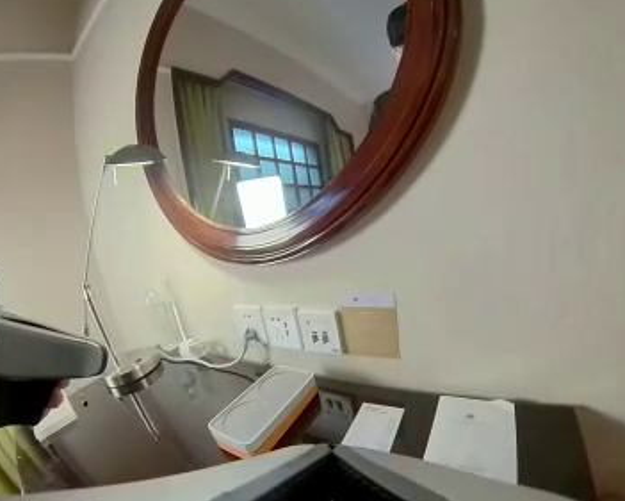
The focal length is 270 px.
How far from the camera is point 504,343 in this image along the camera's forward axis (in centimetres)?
31.2

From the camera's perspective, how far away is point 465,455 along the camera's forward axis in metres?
0.236

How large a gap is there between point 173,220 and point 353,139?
0.492 meters

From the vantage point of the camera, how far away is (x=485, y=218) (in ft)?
1.028

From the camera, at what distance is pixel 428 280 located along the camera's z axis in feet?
1.208

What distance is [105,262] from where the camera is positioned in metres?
1.122

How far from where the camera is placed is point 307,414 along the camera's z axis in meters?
0.393

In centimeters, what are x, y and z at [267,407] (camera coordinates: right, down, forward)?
(-7.5, 24.3, 37.4)

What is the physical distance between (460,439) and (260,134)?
0.576 m

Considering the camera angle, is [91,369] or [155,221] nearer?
[91,369]

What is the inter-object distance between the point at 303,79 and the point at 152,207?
1.932 feet

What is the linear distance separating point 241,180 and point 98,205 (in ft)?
3.131

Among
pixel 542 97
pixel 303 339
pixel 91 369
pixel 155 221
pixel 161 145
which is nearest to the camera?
pixel 91 369

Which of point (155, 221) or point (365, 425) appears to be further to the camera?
point (155, 221)

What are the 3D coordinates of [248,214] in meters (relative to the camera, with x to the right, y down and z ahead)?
(-0.123, -0.070, 0.524)

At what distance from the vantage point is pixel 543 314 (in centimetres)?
27.9

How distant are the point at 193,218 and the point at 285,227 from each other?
27.8 cm

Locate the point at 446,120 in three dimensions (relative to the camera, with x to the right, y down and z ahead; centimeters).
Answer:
(16.9, -17.6, 32.2)

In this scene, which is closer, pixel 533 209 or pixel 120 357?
pixel 533 209

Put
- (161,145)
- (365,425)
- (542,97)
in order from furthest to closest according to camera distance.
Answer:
1. (161,145)
2. (365,425)
3. (542,97)

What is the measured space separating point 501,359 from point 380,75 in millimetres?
442

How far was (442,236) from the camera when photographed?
348 mm

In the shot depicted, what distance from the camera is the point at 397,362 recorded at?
1.351ft
